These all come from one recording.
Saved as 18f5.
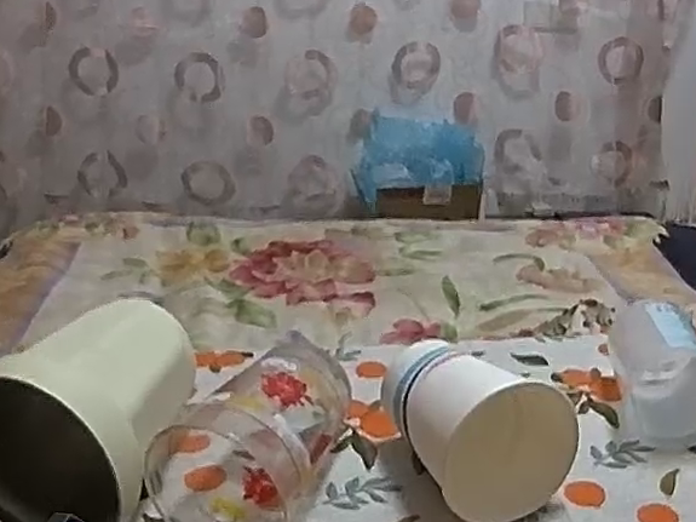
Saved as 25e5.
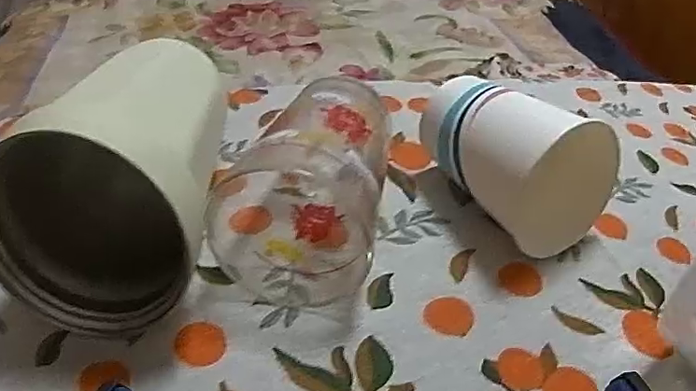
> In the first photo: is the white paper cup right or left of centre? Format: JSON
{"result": "right"}
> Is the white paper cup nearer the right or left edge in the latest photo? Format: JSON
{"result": "right"}
